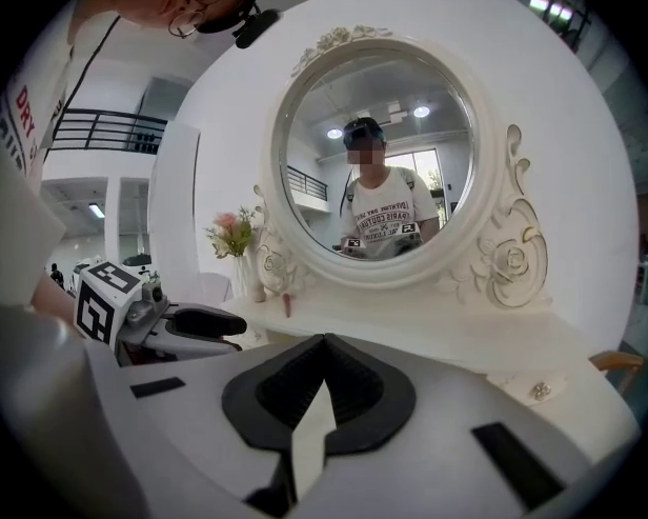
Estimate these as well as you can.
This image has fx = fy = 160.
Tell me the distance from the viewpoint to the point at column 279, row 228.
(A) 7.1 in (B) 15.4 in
(B) 15.4 in
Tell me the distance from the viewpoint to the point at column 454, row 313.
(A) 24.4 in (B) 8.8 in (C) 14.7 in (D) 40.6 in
(B) 8.8 in
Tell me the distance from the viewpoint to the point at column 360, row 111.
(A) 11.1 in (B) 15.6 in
(A) 11.1 in
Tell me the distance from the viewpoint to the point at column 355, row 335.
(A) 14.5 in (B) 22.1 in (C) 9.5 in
(C) 9.5 in
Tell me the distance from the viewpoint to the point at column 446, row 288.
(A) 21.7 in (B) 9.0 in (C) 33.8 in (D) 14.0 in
(B) 9.0 in
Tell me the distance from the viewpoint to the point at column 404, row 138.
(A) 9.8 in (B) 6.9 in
(A) 9.8 in
